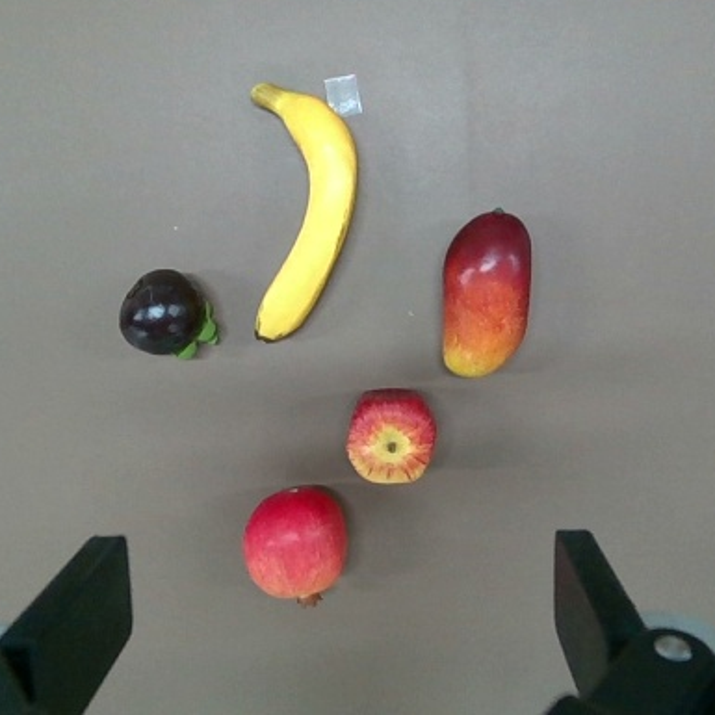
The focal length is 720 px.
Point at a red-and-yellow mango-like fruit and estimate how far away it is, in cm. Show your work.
Location: (487, 260)
Edge pixels: (485, 374), (488, 213)
Size in pixels = √((488 − 485)² + (374 − 213)²) = 161 px
True size ≈ 11.5 cm
Distance = focal length × true size ÷ size in pixels = 720 × 11.5 ÷ 161 = 51.4 cm
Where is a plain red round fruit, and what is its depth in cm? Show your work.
Location: (298, 537)
Edge pixels: (295, 487), (295, 597)
Size in pixels = 597 − 487 = 110 px
True size ≈ 7.7 cm
Distance = focal length × true size ÷ size in pixels = 720 × 7.7 ÷ 110 = 50.4 cm
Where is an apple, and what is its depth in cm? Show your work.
Location: (392, 426)
Edge pixels: (391, 389), (391, 481)
Size in pixels = 481 − 389 = 92 px
True size ≈ 6.5 cm
Distance = focal length × true size ÷ size in pixels = 720 × 6.5 ÷ 92 = 50.9 cm
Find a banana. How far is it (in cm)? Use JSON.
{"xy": [322, 138], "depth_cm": 51.4}
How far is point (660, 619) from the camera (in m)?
0.550
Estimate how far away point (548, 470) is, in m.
0.566
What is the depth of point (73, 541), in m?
0.583
